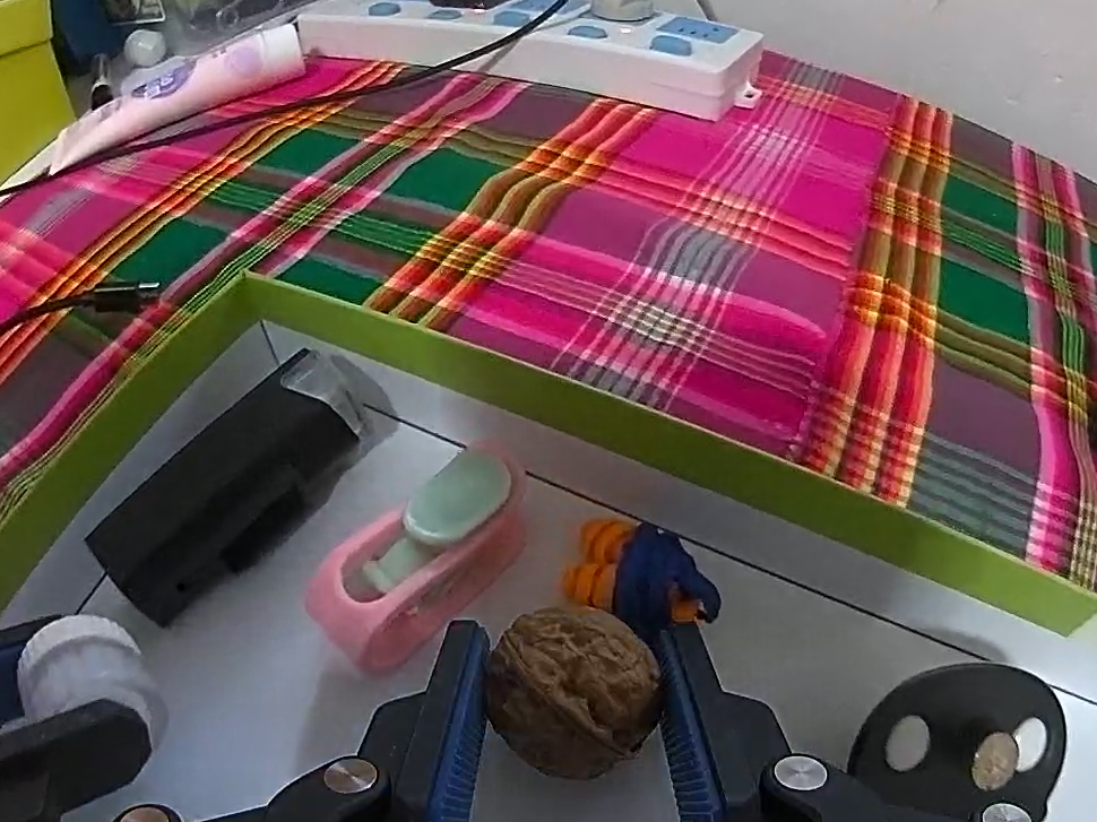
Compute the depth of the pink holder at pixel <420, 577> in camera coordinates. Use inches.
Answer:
It's about 4.9 in away.
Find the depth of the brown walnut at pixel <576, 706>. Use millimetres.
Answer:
I'd estimate 103 mm.
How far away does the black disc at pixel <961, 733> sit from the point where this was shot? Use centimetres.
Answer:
It's 9.9 cm away.
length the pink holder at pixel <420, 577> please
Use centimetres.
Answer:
About 4.8 cm, I think.
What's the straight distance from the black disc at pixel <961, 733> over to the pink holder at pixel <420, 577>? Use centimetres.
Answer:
approx 10.1 cm
